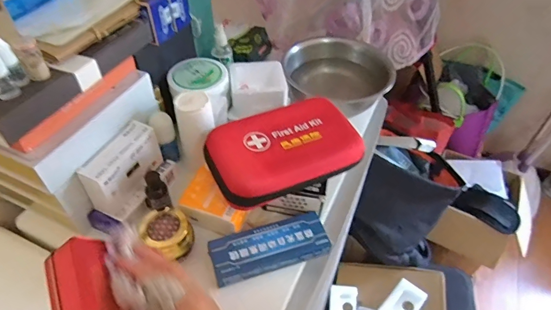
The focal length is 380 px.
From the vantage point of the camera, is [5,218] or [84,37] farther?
[5,218]

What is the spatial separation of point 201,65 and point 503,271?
149.5 centimetres

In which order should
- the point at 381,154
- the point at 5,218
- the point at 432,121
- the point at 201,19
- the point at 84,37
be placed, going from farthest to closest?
the point at 432,121
the point at 381,154
the point at 201,19
the point at 5,218
the point at 84,37

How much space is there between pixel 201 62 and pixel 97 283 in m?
0.407

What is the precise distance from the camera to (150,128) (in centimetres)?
52.8

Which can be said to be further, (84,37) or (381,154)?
(381,154)

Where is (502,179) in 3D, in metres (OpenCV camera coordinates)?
(0.836, 0.089, 1.386)

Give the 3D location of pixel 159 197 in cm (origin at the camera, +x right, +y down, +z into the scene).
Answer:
(-16.0, 5.9, 52.0)

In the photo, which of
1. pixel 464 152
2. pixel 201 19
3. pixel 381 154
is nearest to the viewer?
pixel 201 19

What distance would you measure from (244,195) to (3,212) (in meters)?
0.385

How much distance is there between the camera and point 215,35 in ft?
2.204

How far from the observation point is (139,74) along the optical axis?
53.7 centimetres

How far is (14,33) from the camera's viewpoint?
406mm

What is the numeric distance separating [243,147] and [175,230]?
0.443ft

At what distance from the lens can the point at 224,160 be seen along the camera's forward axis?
1.581 ft

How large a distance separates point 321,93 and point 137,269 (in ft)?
1.815

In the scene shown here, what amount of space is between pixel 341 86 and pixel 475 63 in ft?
3.591

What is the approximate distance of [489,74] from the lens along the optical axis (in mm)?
1572

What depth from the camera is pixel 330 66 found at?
76.1 cm

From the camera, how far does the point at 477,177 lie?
1424mm

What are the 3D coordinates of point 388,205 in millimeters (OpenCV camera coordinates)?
(337, 149, 1126)

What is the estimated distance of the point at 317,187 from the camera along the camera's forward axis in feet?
1.725

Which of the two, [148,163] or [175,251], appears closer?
[175,251]
